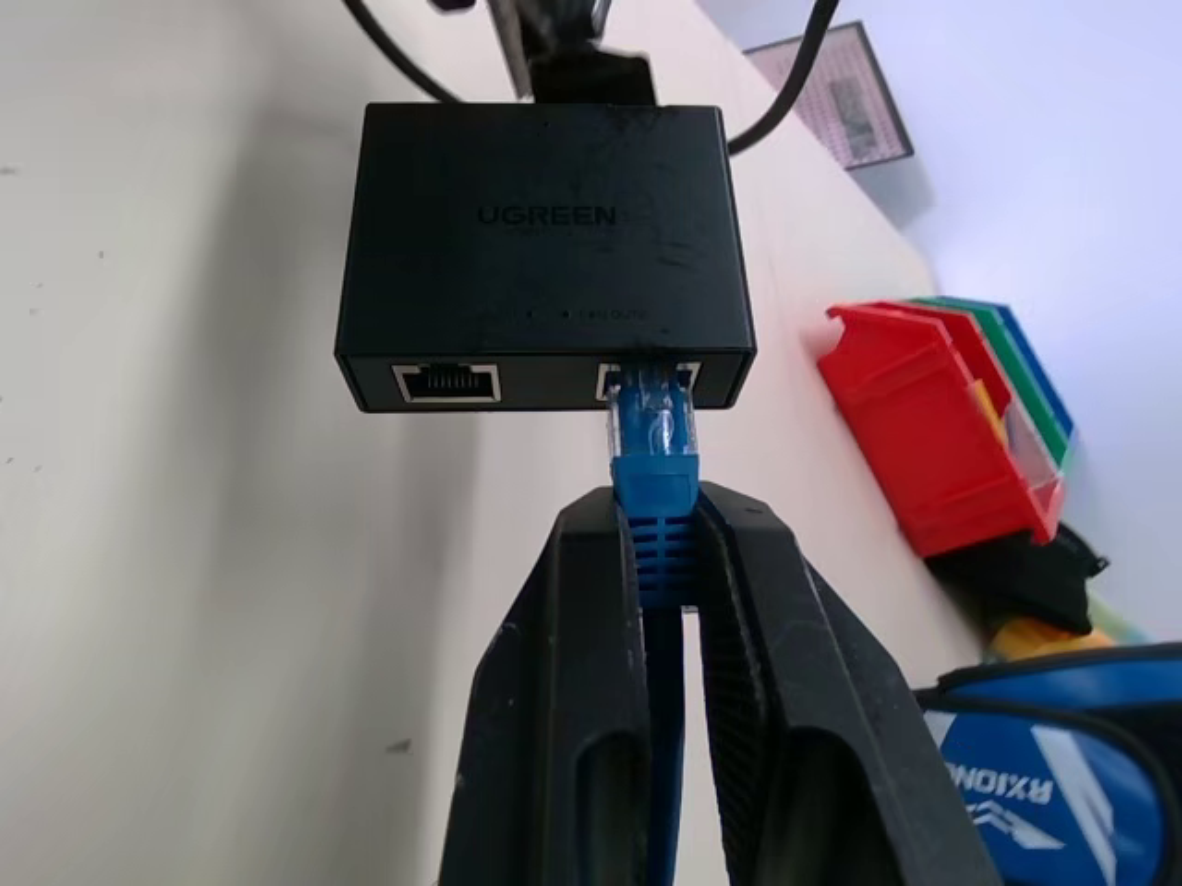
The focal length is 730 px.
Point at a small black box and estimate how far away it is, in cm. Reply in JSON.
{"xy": [540, 244], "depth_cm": 11.1}
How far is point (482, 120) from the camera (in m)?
0.12
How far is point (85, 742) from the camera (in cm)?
12.4
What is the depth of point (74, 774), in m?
0.12
